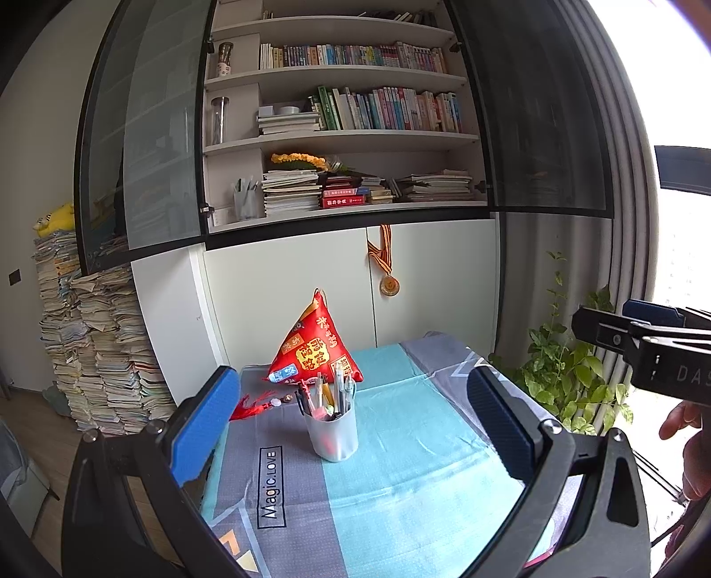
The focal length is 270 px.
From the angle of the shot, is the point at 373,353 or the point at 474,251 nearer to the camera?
the point at 373,353

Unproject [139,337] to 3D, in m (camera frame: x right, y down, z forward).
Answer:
(-0.790, 0.171, 0.748)

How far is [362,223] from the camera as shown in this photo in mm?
846

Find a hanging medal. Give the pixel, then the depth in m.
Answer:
(390, 285), 0.878 m

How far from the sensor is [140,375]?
0.805 meters

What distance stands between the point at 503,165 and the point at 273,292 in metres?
0.939

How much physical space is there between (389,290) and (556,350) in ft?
1.825

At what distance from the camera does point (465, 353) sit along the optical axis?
623mm

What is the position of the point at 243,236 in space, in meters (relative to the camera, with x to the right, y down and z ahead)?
(-0.348, -0.165, 0.777)

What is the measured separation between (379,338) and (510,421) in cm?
87.2

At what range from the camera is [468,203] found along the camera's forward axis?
91.3cm

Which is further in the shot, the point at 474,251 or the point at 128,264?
the point at 474,251

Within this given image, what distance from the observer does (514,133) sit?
73.1 cm

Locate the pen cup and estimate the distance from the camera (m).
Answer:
(332,434), 0.339 m

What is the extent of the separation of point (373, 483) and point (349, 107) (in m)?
1.105

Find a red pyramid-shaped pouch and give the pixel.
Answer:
(313, 345)

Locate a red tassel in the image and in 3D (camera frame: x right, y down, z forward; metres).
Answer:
[251, 407], at (-0.210, 0.234, 0.479)

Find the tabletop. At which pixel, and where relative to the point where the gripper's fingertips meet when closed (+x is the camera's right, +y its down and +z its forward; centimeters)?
(400, 480), offset (6.1, 23.1, 18.0)

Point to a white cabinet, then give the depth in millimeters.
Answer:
(289, 285), 824 millimeters

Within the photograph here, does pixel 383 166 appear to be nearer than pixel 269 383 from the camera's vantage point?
No

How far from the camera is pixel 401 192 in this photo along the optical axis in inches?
40.04

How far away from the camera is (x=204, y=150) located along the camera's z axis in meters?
0.681

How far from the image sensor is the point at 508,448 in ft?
0.229
